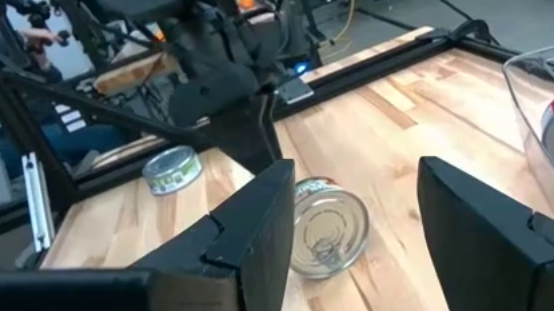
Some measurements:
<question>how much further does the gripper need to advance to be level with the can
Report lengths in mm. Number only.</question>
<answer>230</answer>
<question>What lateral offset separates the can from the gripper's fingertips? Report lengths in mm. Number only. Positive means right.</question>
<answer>-9</answer>
